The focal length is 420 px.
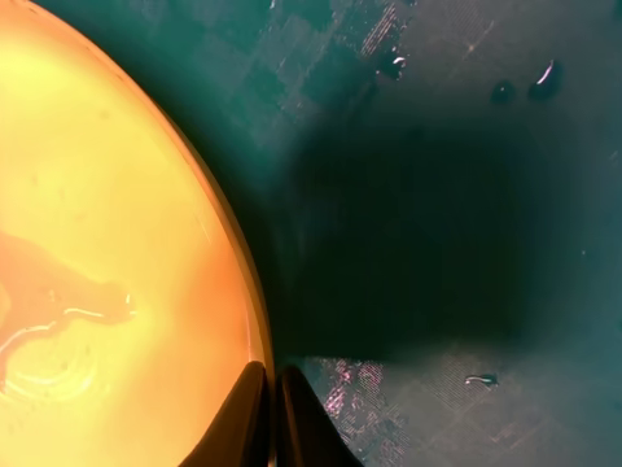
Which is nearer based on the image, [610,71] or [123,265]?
[610,71]

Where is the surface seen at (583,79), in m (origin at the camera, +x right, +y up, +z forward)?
(0.051, 0.029, 0.083)

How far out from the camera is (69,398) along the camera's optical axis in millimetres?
125

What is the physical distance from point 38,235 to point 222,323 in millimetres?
61

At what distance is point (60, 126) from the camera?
10.5 centimetres

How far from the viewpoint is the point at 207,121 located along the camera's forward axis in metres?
0.100

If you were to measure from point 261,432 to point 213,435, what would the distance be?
0.012 meters

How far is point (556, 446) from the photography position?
0.100 metres

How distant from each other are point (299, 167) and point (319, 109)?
1.4cm

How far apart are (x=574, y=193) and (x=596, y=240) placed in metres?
0.010

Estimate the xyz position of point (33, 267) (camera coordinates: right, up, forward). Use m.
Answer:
(-0.083, -0.010, 0.118)

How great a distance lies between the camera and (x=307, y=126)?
95 mm

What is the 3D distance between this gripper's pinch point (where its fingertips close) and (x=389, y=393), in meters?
0.031

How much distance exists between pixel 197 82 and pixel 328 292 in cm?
6.0

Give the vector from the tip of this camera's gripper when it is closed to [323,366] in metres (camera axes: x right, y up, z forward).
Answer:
(0.012, 0.001, 0.013)

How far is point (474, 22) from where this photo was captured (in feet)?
0.277

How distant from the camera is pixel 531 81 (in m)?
0.085

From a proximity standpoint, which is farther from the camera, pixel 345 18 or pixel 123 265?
pixel 123 265

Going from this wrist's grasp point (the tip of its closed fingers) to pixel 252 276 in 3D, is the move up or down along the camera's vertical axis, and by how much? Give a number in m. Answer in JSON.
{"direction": "up", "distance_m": 0.024}

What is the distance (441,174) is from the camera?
0.092m

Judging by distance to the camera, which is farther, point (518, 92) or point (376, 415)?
point (376, 415)

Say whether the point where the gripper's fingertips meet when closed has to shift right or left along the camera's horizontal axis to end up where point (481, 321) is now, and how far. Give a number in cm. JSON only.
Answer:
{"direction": "right", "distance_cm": 4.7}

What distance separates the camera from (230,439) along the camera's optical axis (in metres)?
0.060

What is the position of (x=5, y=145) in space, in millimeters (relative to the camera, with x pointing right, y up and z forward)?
(-86, 25, 109)

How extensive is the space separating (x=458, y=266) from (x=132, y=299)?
0.274 feet
